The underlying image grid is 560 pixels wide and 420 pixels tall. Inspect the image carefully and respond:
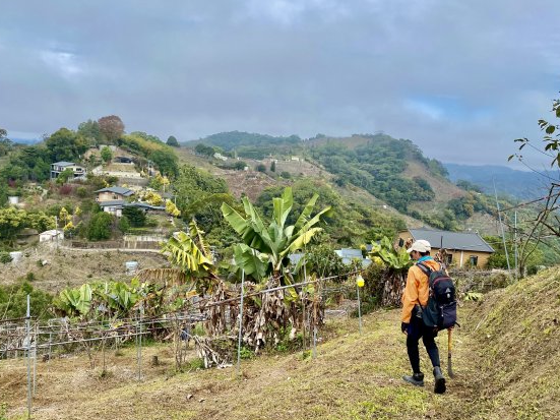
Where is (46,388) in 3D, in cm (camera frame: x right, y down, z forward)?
(-367, 281, 733)

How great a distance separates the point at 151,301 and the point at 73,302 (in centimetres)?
203

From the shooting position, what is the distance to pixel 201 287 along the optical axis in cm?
872

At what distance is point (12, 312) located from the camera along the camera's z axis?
18370 mm

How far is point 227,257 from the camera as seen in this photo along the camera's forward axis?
35.6 m

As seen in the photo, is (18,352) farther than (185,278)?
Yes

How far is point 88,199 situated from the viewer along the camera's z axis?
57.2 metres

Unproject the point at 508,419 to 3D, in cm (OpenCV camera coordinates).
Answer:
(172, 158, 357)

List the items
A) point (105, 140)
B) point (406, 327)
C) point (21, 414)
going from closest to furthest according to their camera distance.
point (406, 327) → point (21, 414) → point (105, 140)

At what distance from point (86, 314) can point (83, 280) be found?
29.4 m

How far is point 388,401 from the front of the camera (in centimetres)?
415

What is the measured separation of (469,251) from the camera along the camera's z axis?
29250 millimetres

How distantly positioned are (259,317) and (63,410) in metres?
3.33

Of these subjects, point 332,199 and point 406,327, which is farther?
point 332,199

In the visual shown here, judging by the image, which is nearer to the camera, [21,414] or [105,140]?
[21,414]

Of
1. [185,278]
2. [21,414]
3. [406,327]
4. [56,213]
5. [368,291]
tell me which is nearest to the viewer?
[406,327]

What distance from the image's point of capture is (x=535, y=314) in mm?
5353

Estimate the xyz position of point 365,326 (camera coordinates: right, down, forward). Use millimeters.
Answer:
(1644, 2253, 9060)

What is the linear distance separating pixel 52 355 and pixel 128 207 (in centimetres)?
3933

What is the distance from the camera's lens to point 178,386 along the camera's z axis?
614 cm

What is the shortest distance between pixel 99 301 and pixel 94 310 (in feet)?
0.90

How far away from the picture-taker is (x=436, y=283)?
418 cm

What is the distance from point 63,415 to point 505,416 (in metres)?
4.48
